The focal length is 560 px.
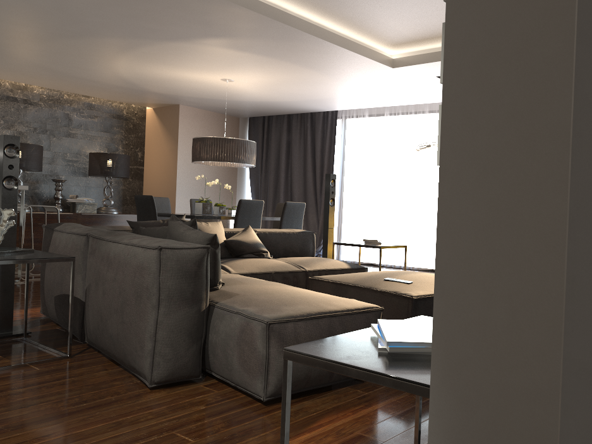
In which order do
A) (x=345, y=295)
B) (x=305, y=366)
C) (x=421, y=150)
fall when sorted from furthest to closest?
(x=421, y=150) → (x=345, y=295) → (x=305, y=366)

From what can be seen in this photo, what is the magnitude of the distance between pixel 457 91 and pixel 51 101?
30.0ft

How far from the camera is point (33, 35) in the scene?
5.89 meters

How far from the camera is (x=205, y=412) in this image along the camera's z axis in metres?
2.44

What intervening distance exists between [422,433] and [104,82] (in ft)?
23.3

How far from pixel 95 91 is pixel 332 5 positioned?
5.04m

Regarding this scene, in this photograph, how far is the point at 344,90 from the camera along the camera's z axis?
7.39 m

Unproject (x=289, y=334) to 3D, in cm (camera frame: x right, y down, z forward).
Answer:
(-3, 51, 253)

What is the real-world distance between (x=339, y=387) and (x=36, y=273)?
5.29 m

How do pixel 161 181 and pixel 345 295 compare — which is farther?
pixel 161 181

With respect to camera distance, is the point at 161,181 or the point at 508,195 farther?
the point at 161,181

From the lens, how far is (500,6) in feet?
2.25

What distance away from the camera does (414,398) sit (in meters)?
2.61

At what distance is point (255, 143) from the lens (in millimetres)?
7259

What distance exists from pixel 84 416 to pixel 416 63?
4818mm

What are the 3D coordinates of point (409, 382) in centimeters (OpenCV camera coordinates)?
(21, 30, 104)

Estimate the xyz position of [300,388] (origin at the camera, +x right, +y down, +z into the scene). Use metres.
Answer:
(0.02, 0.77, 2.60)

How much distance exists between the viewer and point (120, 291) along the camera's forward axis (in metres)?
2.95

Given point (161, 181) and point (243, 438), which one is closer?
point (243, 438)

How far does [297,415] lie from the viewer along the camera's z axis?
7.87 feet

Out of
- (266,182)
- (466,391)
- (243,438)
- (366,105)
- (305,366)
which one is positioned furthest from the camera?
(266,182)

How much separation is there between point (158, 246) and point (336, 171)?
7024 millimetres

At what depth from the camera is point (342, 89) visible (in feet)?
24.1
